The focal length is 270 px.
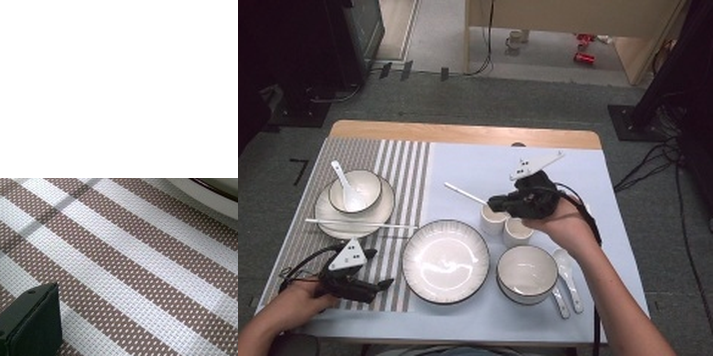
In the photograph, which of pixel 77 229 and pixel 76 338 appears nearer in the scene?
pixel 76 338

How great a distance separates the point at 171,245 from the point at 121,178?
5.2 centimetres

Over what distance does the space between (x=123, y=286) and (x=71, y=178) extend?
0.239 ft

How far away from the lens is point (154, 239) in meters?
0.12

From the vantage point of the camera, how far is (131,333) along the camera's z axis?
0.331 ft

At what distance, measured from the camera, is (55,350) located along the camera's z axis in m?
0.08

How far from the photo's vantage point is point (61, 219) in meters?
0.13

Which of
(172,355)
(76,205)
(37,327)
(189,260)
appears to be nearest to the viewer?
(37,327)

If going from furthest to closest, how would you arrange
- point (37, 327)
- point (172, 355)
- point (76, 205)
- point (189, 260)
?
point (76, 205)
point (189, 260)
point (172, 355)
point (37, 327)

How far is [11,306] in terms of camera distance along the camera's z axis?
0.234ft

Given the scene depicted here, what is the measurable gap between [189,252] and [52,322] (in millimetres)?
69

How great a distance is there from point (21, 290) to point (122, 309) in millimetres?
43

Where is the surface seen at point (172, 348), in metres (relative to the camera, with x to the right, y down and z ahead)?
(0.020, 0.031, 0.097)

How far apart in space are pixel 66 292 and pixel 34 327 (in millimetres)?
44

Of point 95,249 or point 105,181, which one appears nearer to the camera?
point 95,249

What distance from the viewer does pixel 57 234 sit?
0.421 feet

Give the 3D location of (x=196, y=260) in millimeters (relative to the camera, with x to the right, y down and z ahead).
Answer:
(35, -3, 118)

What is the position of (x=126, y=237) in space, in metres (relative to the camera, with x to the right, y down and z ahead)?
(0.004, -0.014, 0.127)

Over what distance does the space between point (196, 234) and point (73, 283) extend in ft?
0.20

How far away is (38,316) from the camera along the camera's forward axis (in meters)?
0.07

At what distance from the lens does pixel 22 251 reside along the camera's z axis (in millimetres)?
124

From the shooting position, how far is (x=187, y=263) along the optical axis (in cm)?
11.7

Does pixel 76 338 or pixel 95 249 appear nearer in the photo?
pixel 76 338
